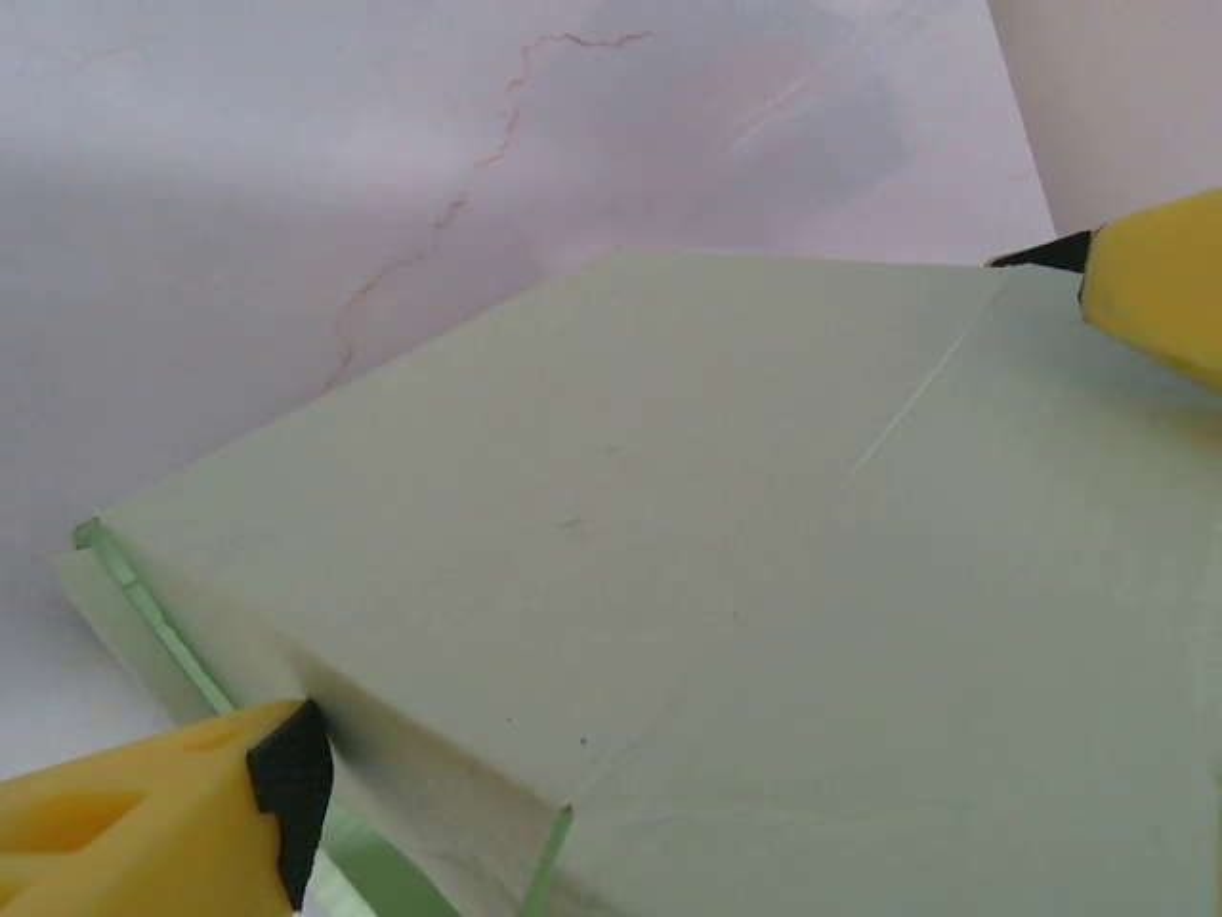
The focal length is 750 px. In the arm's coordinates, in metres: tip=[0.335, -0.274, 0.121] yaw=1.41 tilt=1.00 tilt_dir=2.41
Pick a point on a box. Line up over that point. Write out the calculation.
Box: at (802, 633)
Going straight down, the gripper lands at: (624, 736)
Gap right in the picture ≈ 0.003 m
Gap up in the picture ≈ 0.011 m
Picture right, in the arm's axes = (cos(yaw), sin(yaw)) = (cos(1.41), sin(1.41)) = (0.160, 0.987)
Picture up, in the arm's axes = (-sin(yaw), cos(yaw)) = (-0.987, 0.160)
Move = gap right × picture right + gap up × picture up = 0.003 × (0.160, 0.987) + 0.011 × (-0.987, 0.160) = (-0.010, 0.005) m
Goal = tip + move = (0.335, -0.274) + (-0.010, 0.005) = (0.325, -0.269) m
Length of the move = √((-0.010)² + 0.005²) = 0.011 m
Already lined up (within 0.02 m)? 0.011 < 0.02, so yes
